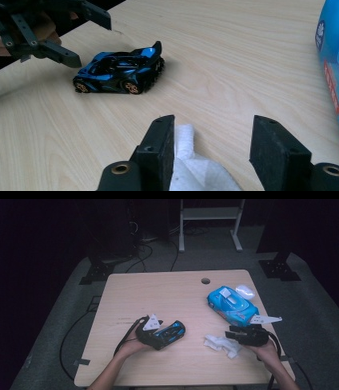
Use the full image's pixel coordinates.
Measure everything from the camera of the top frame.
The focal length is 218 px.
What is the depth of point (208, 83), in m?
0.25
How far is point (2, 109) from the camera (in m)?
0.35
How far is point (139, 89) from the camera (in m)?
0.26
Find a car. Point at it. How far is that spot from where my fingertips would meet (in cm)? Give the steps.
Where the fingertips would meet: pixel (209, 128), depth: about 11.2 cm
Car: pixel (118, 71), depth: about 27.1 cm
Forward = object depth - fingertip depth = 27.1 - 11.2 = 15.9 cm
Right of the fingertips: about -10.1 cm
Down from the fingertips: about -6.2 cm
Straight-line distance = sqrt(forward^2 + right^2 + down^2) = sqrt(15.9^2 + (-10.1)^2 + (-6.2)^2) = 19.8 cm
